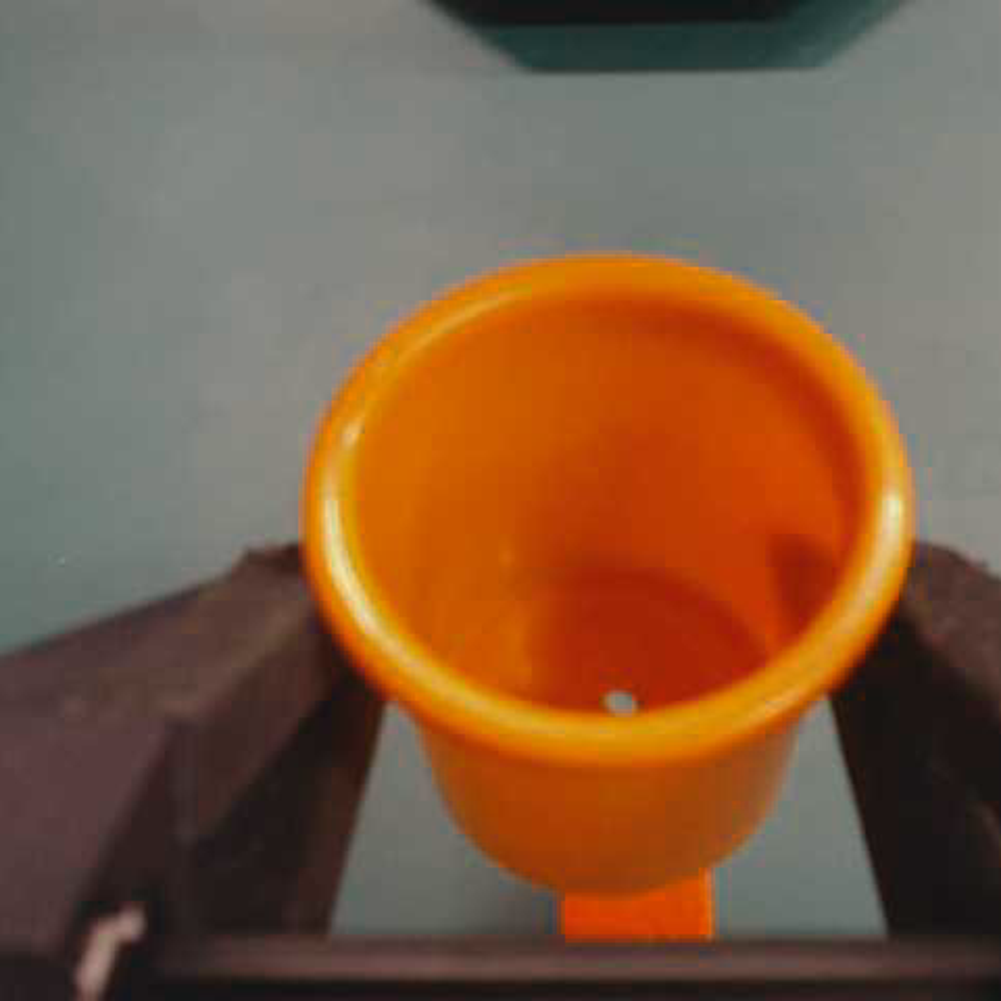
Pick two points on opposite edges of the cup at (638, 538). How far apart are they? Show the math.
Actual span ≈ 5.4 cm
Edge pixels: (394, 698), (872, 386)
Span in pixels = √((872 - 394)² + (698 - 386)²) = 571 px
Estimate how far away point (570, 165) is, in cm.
33.7
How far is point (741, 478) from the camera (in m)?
0.146
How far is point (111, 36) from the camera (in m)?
0.371
